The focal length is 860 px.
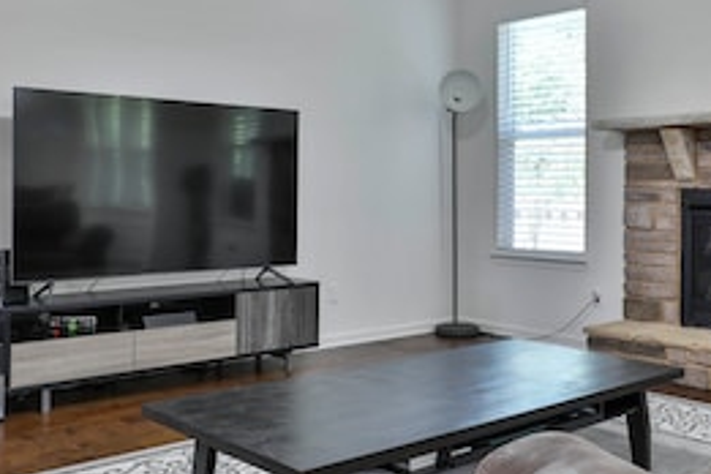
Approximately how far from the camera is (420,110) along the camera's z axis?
6.28 metres

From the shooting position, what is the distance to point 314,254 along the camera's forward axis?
226 inches

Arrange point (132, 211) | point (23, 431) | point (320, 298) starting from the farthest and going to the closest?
point (320, 298) → point (132, 211) → point (23, 431)

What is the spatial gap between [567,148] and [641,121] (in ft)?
2.68

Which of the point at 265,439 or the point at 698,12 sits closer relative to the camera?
the point at 265,439

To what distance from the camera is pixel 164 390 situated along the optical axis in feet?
15.3

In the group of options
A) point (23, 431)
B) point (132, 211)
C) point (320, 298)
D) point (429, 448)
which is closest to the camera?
point (429, 448)

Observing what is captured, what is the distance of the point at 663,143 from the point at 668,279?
83 cm

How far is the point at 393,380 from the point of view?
3.07 meters

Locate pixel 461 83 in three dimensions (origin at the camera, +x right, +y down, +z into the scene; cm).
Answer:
(78, -112, 613)

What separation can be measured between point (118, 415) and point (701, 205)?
344cm

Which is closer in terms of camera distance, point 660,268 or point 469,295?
point 660,268

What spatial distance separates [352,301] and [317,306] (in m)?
0.78

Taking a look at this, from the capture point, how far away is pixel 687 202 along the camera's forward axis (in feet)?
16.7

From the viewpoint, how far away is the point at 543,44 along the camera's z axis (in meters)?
5.95

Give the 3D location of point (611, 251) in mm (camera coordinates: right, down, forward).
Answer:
(1681, 89, 5542)

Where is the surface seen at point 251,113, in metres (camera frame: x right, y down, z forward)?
(-0.60, -0.74, 5.09)

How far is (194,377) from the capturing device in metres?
4.96

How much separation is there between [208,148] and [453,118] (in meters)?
2.17

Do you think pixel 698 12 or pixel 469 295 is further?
pixel 469 295

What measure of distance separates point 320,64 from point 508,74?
4.73ft

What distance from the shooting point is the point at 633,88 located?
541cm

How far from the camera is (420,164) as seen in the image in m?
6.30
